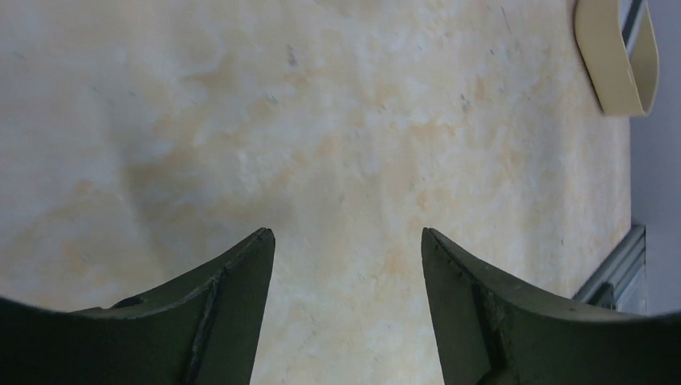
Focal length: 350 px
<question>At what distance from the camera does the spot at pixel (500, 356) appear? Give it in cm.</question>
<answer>7.6 centimeters</answer>
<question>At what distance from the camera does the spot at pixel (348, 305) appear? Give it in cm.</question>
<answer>21.1 centimeters</answer>
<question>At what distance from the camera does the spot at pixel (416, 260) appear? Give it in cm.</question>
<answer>24.7 centimeters</answer>
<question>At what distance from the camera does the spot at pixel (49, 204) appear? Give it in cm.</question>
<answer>12.2 centimeters</answer>
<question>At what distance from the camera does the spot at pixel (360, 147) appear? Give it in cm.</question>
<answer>20.9 centimeters</answer>
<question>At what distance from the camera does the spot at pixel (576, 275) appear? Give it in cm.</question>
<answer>44.5 centimeters</answer>
